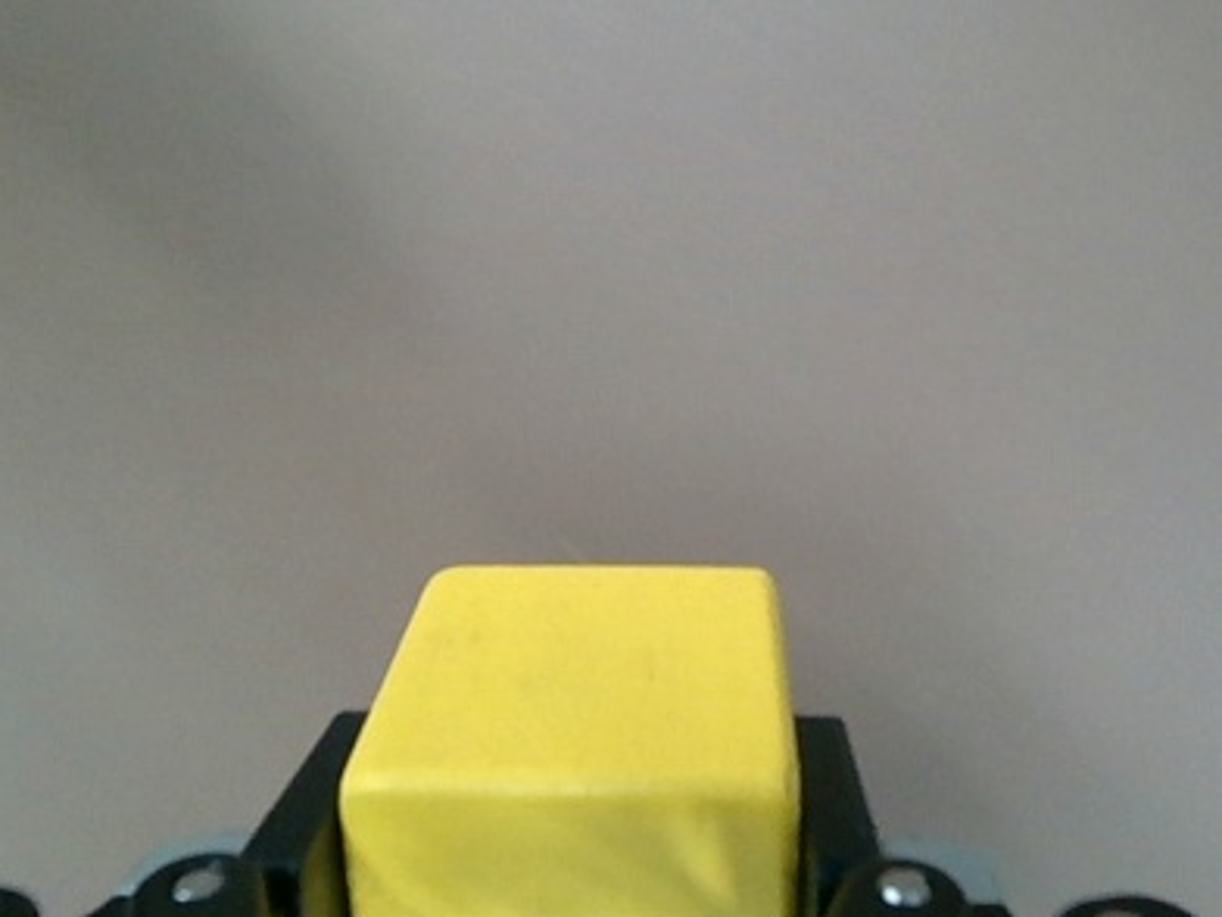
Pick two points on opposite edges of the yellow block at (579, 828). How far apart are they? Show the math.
Real size ≈ 4.8 cm
Endpoints: (344, 828), (796, 828)
Size in pixels = 796 - 344 = 452 px
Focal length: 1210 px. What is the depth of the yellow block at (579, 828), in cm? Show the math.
Depth = focal length × real size / size in pixels = 1210 × 4.8 / 452 = 12.8 cm
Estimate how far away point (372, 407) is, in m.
0.373
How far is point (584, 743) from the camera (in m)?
0.133
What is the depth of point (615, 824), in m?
0.126
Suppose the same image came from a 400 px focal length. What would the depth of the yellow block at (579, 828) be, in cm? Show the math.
Depth = focal length × real size / size in pixels = 400 × 4.8 / 452 = 4.2 cm
